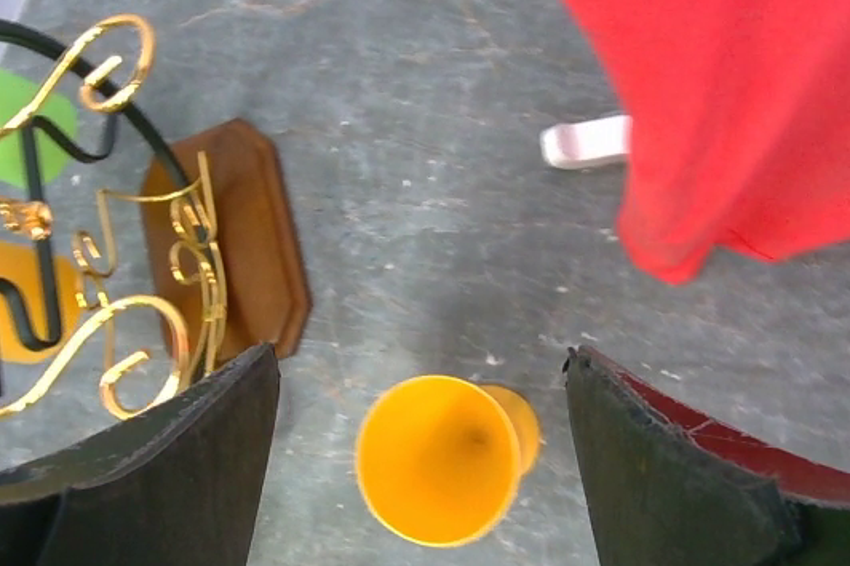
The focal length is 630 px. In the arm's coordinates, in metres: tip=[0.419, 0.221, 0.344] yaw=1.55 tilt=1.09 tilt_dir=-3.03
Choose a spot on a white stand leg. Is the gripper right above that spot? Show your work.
White stand leg: pixel (590, 143)
Spot straight below the gripper: (532, 399)
Error right in the image ≈ 0.050 m
Error up in the image ≈ 0.183 m
Image right, in the arm's axes = (cos(yaw), sin(yaw)) = (cos(1.55), sin(1.55)) = (0.021, 1.000)
Image up, in the arm's axes = (-sin(yaw), cos(yaw)) = (-1.000, 0.021)
Move = error right × image right + error up × image up = 0.050 × (0.021, 1.000) + 0.183 × (-1.000, 0.021) = (-0.182, 0.054) m
New position = tip + move = (0.419, 0.221) + (-0.182, 0.054) = (0.237, 0.275) m
Length of the move = √((-0.182)² + 0.054²) = 0.190 m
Lined up (within 0.02 m)? 0.190 ≥ 0.02, so no
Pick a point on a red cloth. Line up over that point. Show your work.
Red cloth: pixel (767, 39)
Spot straight below the gripper: (532, 399)
Error right in the image ≈ 0.095 m
Error up in the image ≈ 0.097 m
Image right, in the arm's axes = (cos(yaw), sin(yaw)) = (cos(1.55), sin(1.55)) = (0.021, 1.000)
Image up, in the arm's axes = (-sin(yaw), cos(yaw)) = (-1.000, 0.021)
Move = error right × image right + error up × image up = 0.095 × (0.021, 1.000) + 0.097 × (-1.000, 0.021) = (-0.095, 0.097) m
New position = tip + move = (0.419, 0.221) + (-0.095, 0.097) = (0.324, 0.318) m
Length of the move = √((-0.095)² + 0.097²) = 0.136 m
Lined up to begin with (within 0.02 m)? 0.136 ≥ 0.02, so no
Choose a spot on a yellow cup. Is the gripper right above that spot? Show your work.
Yellow cup: pixel (448, 445)
Spot straight below the gripper: (532, 399)
Error right in the image ≈ -0.050 m
Error up in the image ≈ -0.031 m
Image right, in the arm's axes = (cos(yaw), sin(yaw)) = (cos(1.55), sin(1.55)) = (0.021, 1.000)
Image up, in the arm's axes = (-sin(yaw), cos(yaw)) = (-1.000, 0.021)
Move = error right × image right + error up × image up = -0.050 × (0.021, 1.000) + (-0.031) × (-1.000, 0.021) = (0.030, -0.051) m
New position = tip + move = (0.419, 0.221) + (0.030, -0.051) = (0.449, 0.170) m
Length of the move = √(0.030² + (-0.051)²) = 0.059 m
Lined up (within 0.02 m)? 0.059 ≥ 0.02, so no
